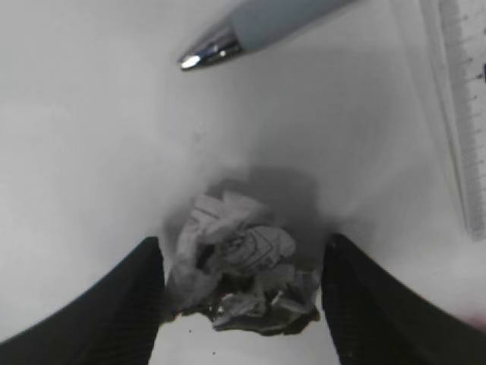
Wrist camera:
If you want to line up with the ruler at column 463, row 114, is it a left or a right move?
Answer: Right.
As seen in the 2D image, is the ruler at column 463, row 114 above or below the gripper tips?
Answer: Above.
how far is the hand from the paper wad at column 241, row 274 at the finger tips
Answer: 0.7 inches.
